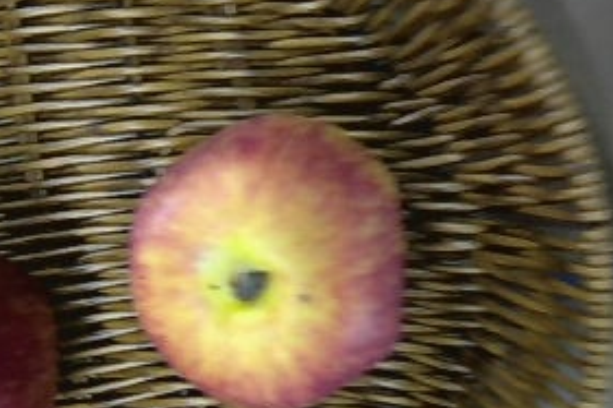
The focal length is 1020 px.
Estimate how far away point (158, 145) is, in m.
0.30
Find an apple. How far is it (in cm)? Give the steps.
Position in the image: (267, 243)
Endpoints: (131, 264), (402, 264)
Size in the image = 402 - 131 = 271 px
Actual size ≈ 6.9 cm
Depth = focal length × actual size / size in the image = 1020 × 6.9 / 271 = 26.0 cm
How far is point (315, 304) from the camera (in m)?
0.25
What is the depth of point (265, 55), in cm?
29.6
